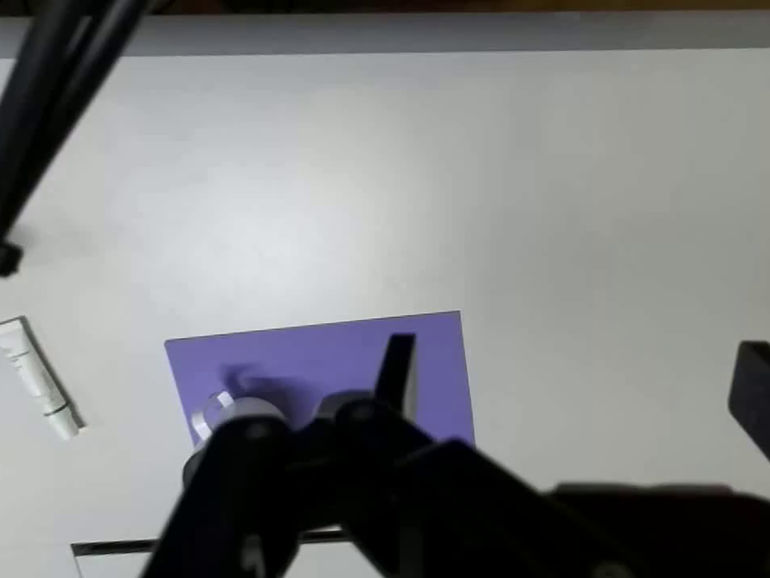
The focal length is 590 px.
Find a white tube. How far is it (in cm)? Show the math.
Pixel: (36, 377)
Edge pixels: (4, 321), (67, 438)
Apparent size = √((67 - 4)² + (438 - 321)²) = 133 px
True size ≈ 14.5 cm
Distance = focal length · true size / apparent size = 590 · 14.5 / 133 = 64.3 cm
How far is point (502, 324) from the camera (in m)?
0.662
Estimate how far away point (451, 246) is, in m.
0.624
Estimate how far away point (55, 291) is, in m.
0.611
